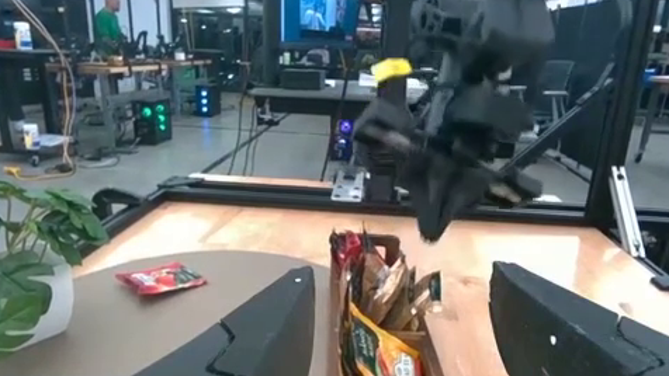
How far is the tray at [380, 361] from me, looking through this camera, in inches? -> 11.8 inches
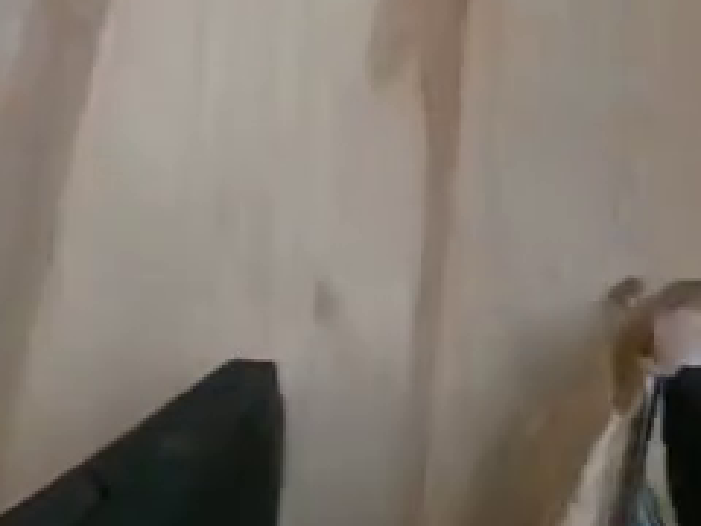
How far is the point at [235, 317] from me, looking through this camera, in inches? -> 4.0 inches
